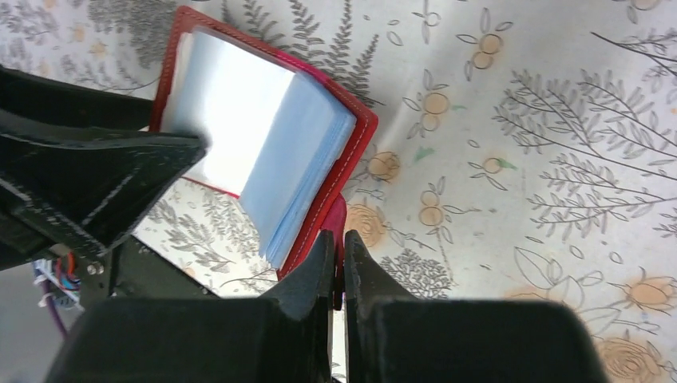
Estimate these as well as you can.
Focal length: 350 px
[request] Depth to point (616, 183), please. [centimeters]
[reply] 15.4 cm.
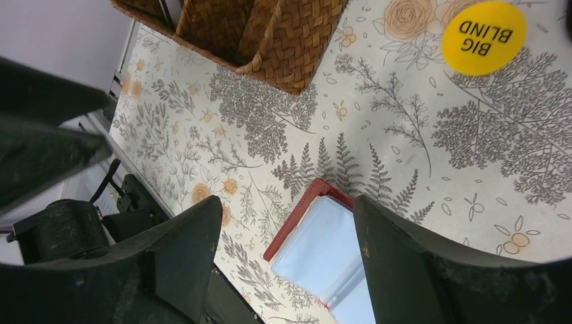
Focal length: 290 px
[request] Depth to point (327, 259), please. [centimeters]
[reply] 25.8 cm.
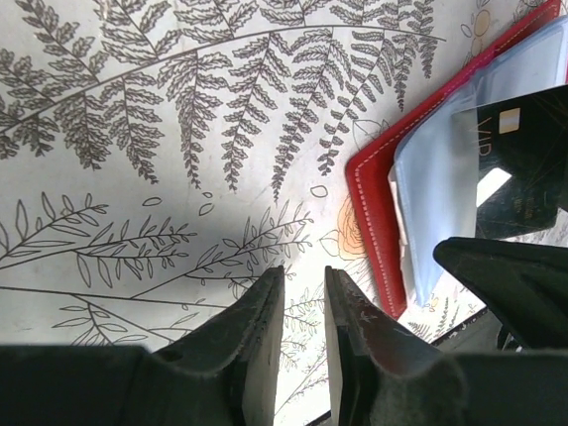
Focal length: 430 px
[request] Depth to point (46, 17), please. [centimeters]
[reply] 8.6 cm.
